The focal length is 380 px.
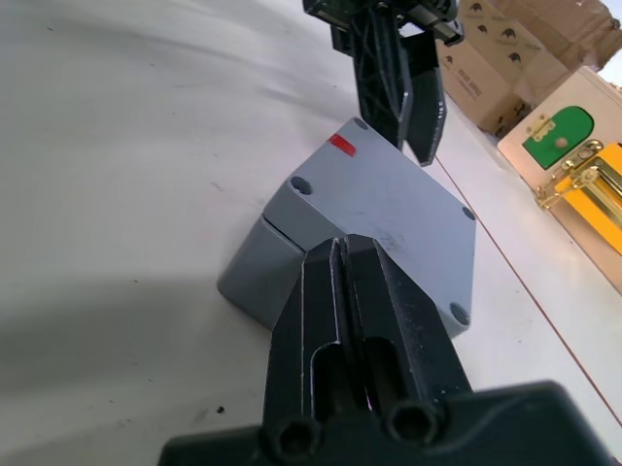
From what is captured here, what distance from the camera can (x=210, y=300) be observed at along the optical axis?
0.131 meters

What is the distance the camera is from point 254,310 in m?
0.129

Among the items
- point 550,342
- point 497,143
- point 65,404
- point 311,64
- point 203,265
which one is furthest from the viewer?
point 497,143

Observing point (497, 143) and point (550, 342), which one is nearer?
point (550, 342)

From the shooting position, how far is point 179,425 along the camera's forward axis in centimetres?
10.4

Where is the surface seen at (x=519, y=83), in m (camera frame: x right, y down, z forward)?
(0.228, -0.164, 0.422)

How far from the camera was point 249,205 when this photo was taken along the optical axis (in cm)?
17.1

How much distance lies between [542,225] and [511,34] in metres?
0.227

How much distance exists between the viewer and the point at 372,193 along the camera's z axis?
0.126m

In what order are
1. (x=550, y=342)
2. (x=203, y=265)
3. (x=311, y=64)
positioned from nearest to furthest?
(x=203, y=265), (x=550, y=342), (x=311, y=64)

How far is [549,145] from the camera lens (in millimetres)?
395

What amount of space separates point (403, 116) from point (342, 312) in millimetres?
122

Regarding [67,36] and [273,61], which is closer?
[67,36]

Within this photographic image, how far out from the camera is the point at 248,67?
0.254m

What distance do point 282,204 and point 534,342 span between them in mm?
177

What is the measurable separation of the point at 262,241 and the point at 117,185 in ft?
0.228

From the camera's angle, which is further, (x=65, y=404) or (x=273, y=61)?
(x=273, y=61)

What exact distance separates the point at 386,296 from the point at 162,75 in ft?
0.611

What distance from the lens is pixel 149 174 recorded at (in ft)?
0.502

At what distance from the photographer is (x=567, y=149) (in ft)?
1.252

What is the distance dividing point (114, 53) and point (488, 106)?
1.292 ft

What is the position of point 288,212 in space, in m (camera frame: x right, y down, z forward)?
(-0.007, -0.005, 0.106)

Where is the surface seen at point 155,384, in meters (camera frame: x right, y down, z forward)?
(-0.045, 0.043, 0.107)
